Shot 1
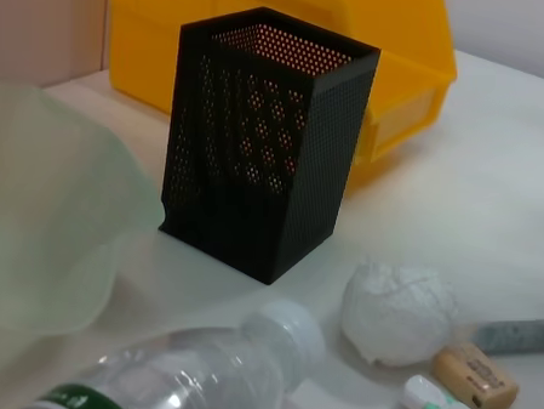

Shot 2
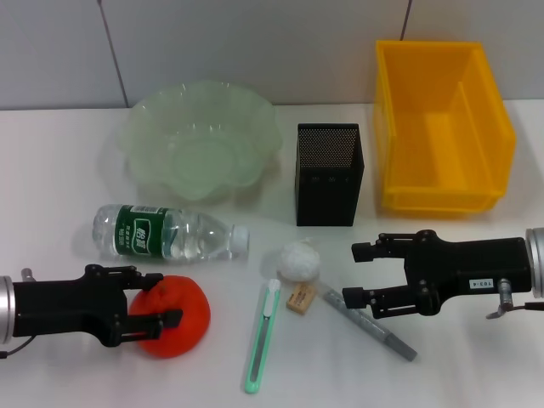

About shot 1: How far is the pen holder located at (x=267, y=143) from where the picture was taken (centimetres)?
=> 33.4 cm
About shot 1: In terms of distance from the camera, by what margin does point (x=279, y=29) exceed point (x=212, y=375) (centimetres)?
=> 16.3 cm
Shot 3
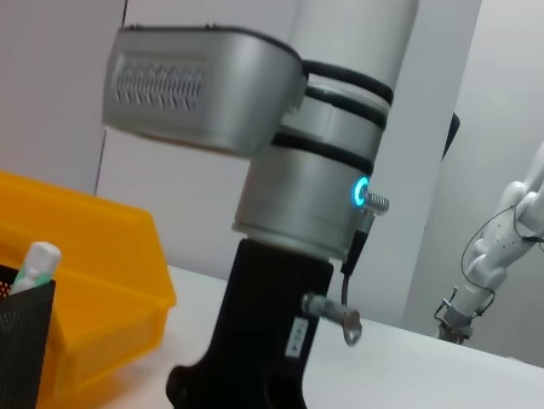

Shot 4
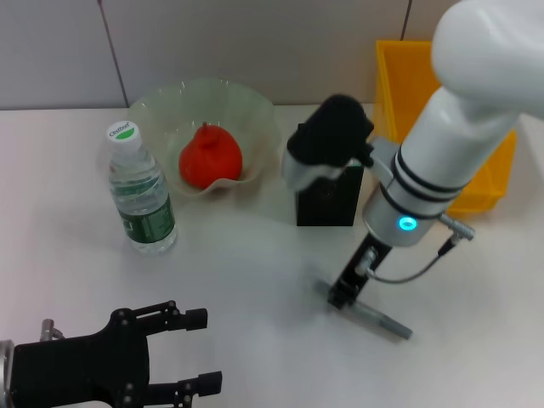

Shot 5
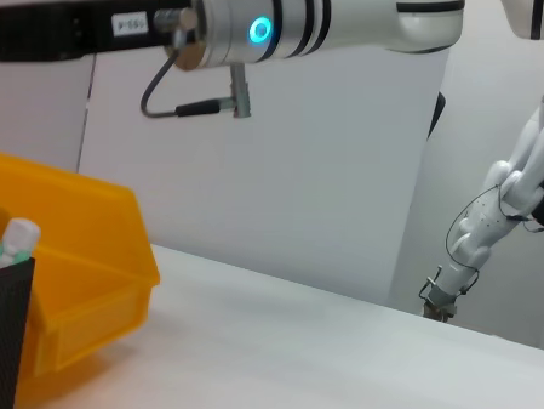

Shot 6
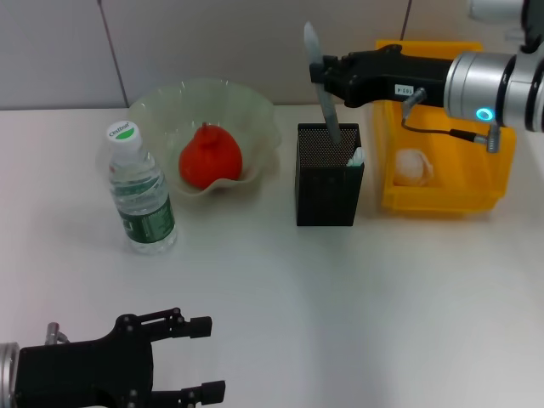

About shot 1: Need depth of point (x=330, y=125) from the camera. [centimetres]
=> 34.7 cm
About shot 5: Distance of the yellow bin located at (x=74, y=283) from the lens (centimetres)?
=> 55.0 cm
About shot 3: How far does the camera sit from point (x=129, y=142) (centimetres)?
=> 89.2 cm
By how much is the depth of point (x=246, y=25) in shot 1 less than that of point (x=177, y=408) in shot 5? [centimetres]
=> 10.2 cm
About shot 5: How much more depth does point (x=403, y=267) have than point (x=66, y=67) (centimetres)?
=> 174.2 cm
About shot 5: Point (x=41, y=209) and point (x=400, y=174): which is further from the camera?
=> point (x=400, y=174)
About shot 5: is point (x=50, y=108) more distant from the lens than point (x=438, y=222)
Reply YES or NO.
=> NO
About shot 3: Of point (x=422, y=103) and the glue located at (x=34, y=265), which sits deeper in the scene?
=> point (x=422, y=103)
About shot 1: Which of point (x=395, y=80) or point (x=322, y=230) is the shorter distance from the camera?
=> point (x=322, y=230)
